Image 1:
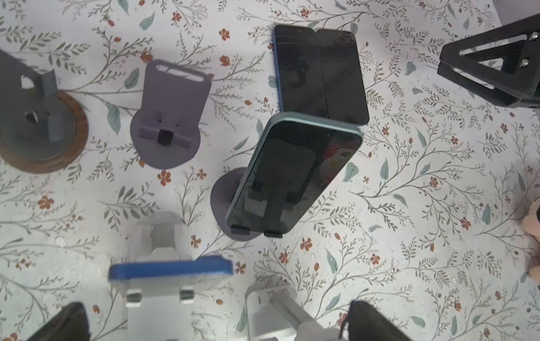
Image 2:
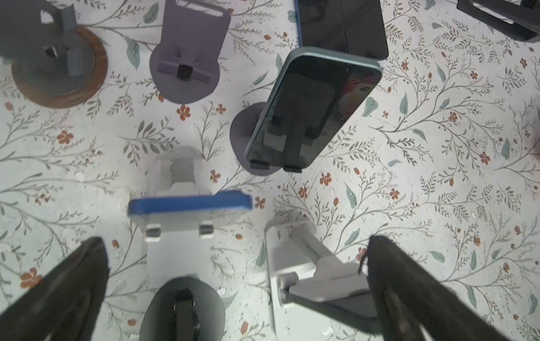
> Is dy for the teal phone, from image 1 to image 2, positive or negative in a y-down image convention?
negative
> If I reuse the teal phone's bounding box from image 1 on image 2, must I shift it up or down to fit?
up
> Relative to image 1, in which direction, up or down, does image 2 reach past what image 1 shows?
down
